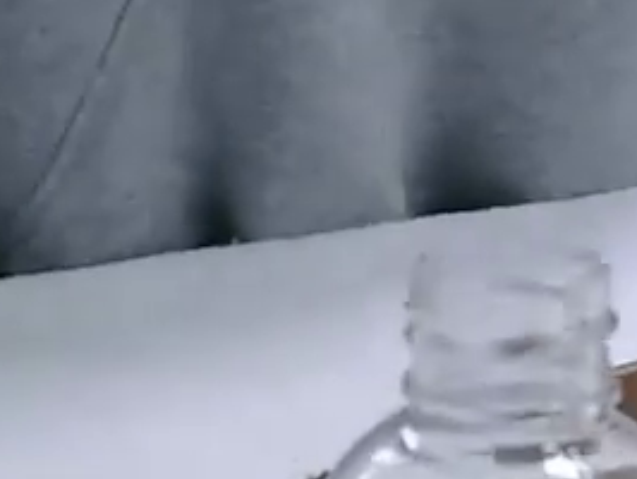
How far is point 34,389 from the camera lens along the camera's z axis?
17.08 inches

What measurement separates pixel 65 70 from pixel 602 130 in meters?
0.22

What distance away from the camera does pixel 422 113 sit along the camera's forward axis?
1.492ft

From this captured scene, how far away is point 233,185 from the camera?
0.47 meters

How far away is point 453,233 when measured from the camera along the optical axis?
0.49m

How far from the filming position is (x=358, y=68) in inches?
17.26

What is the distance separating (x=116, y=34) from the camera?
16.73 inches

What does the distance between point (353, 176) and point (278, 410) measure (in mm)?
113

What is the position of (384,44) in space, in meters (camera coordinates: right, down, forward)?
(0.026, -0.077, 0.436)

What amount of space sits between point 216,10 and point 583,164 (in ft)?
0.57

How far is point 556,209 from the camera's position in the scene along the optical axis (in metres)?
0.49

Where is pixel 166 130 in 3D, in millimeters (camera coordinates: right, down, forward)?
(-60, -43, 449)

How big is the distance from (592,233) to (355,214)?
107mm

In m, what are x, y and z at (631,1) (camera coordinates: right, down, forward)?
(0.128, -0.098, 0.443)

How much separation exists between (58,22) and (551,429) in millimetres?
357

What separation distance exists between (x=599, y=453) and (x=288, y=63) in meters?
0.35

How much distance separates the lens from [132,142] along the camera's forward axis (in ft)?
1.48

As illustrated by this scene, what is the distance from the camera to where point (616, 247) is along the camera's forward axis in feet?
1.53
